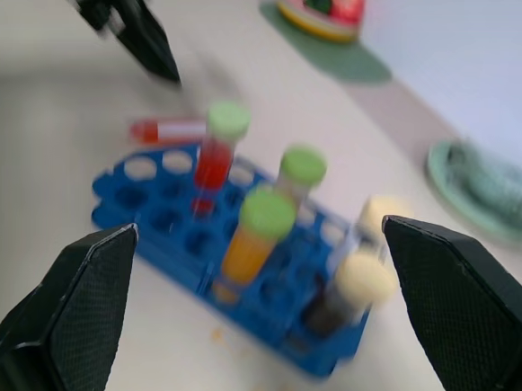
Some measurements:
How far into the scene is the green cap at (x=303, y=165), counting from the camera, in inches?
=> 10.2
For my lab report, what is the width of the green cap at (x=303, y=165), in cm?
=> 3.3
